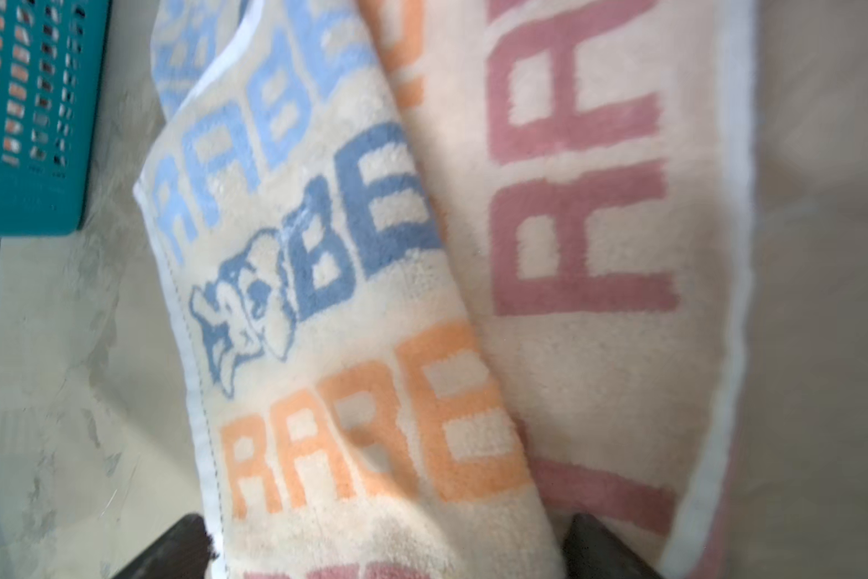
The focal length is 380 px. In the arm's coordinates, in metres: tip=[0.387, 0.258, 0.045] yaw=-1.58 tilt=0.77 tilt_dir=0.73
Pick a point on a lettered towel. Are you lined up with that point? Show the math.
Lettered towel: pixel (377, 522)
Spot straight below the gripper: (411, 521)
Error right in the picture ≈ -0.012 m
Error up in the picture ≈ -0.003 m
Picture right, in the arm's axes = (cos(yaw), sin(yaw)) = (cos(-1.58), sin(-1.58)) = (-0.009, -1.000)
Picture up, in the arm's axes = (-sin(yaw), cos(yaw)) = (1.000, -0.009)
Move = error right × picture right + error up × picture up = -0.012 × (-0.009, -1.000) + (-0.003) × (1.000, -0.009) = (-0.003, 0.012) m
New position = tip + move = (0.387, 0.258) + (-0.003, 0.012) = (0.384, 0.270) m
Distance to move = √((-0.003)² + 0.012²) = 0.012 m
Lined up (within 0.02 m)? 0.012 < 0.02, so yes
